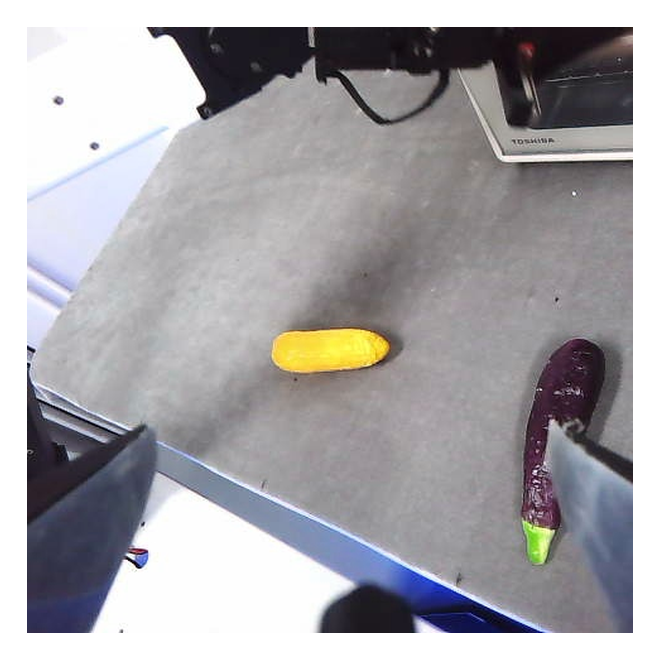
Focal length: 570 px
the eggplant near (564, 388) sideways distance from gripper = Right by 154 millimetres.
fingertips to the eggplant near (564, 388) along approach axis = 269 millimetres.
